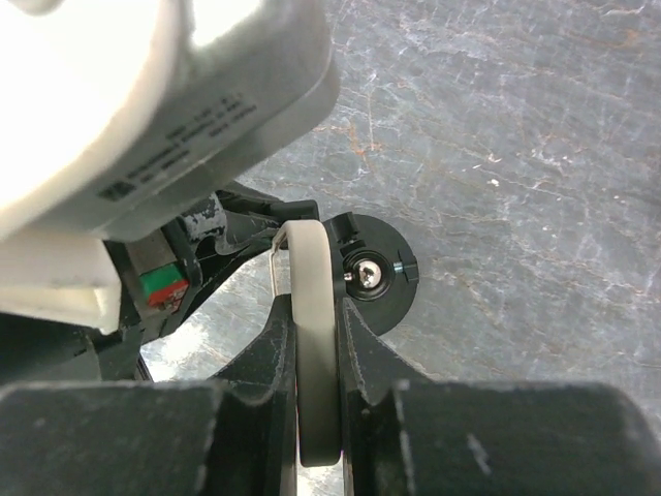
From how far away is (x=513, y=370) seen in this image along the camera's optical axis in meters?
0.364

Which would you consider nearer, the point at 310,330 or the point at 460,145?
the point at 310,330

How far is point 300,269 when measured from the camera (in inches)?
4.62

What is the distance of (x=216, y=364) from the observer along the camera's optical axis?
371 millimetres

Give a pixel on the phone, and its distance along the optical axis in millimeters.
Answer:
(314, 274), 117 millimeters

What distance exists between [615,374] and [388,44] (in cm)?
38.3

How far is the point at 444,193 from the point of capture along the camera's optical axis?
15.33 inches

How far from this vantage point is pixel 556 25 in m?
0.413

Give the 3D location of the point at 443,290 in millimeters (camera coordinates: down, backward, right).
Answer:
(39, -376, 107)

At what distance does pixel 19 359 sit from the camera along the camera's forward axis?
97mm

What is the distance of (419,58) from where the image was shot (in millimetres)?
410

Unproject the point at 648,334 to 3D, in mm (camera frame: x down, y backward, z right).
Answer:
(78, -366, 293)

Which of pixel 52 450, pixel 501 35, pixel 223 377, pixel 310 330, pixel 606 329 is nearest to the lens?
pixel 52 450

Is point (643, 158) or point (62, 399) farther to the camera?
point (643, 158)

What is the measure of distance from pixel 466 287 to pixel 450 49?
0.799 ft

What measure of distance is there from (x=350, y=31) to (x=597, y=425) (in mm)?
453

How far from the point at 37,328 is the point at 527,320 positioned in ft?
1.235

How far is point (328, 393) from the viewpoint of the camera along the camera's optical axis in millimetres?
109
